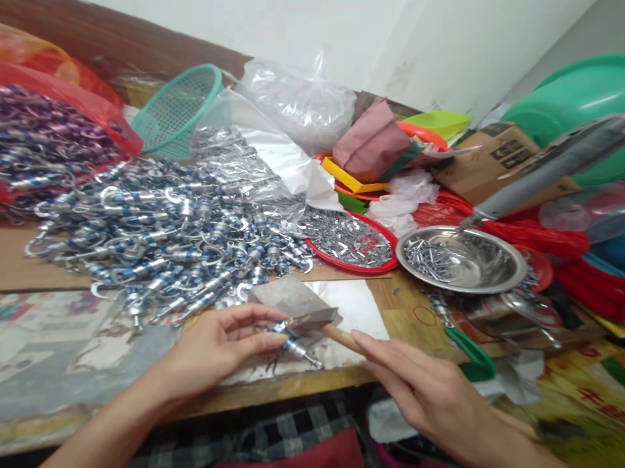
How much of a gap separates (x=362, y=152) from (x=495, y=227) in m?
0.385

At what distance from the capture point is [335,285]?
0.356 m

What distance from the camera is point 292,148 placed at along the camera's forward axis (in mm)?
453

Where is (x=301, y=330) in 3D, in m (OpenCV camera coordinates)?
(-0.012, 0.137, 0.218)

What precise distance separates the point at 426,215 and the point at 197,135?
0.535m

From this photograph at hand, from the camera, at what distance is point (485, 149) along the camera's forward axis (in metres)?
0.428

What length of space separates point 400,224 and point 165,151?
1.841 feet

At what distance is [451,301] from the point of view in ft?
1.268

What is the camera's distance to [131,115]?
1.750 ft

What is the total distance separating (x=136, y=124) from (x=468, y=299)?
917 millimetres

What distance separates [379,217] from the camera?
1.731 ft

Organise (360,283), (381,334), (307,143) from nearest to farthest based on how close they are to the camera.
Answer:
(381,334) → (360,283) → (307,143)

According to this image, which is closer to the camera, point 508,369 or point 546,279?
point 546,279

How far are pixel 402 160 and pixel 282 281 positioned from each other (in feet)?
1.251

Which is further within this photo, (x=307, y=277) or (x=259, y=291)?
(x=307, y=277)

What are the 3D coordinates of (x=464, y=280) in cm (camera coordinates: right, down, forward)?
(31.7, 12.8, 42.1)

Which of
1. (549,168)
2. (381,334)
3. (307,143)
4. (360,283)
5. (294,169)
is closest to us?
(549,168)

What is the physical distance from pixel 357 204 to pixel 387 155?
0.560 feet

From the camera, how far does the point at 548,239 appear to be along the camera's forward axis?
1.420 feet

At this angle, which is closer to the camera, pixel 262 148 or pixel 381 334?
pixel 381 334

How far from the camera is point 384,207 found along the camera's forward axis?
50.1cm

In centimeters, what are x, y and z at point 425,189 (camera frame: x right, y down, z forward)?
(26.9, -14.0, 48.8)

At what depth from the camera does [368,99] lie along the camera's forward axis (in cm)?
59.0
